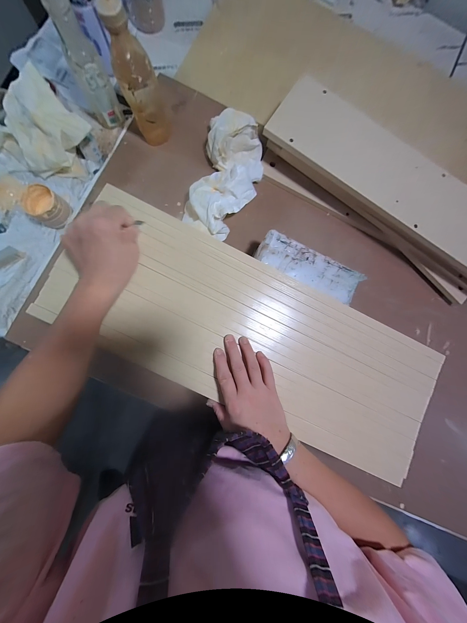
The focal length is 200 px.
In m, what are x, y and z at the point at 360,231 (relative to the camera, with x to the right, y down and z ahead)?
(0.335, -0.211, 0.532)

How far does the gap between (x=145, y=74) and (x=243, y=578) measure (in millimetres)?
708

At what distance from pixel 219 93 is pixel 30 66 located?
15.54 inches

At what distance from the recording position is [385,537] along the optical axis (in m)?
0.263

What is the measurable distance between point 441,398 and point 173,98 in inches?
44.24

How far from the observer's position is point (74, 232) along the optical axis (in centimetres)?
24.4

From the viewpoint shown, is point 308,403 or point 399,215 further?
point 399,215

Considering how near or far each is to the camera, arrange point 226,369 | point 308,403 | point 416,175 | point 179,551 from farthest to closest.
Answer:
point 416,175, point 308,403, point 226,369, point 179,551

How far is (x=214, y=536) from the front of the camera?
0.602ft

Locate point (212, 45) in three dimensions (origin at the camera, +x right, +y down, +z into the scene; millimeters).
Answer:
(-55, -702, 534)

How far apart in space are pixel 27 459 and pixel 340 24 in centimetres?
118.8

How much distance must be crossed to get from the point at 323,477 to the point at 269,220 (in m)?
0.525

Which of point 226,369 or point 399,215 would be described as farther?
point 399,215

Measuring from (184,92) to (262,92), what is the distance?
0.682 ft

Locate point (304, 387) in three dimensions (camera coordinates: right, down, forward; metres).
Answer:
(0.117, 0.126, 0.334)

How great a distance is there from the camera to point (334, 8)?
60.9 cm

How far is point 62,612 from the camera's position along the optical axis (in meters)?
0.127

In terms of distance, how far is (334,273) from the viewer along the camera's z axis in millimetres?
412

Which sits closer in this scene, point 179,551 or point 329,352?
point 179,551

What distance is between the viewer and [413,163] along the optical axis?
436 mm

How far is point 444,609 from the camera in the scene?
197mm

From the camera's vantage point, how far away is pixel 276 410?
0.295 meters

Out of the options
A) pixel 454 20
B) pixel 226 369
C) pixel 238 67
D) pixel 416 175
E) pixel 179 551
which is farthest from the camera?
pixel 454 20
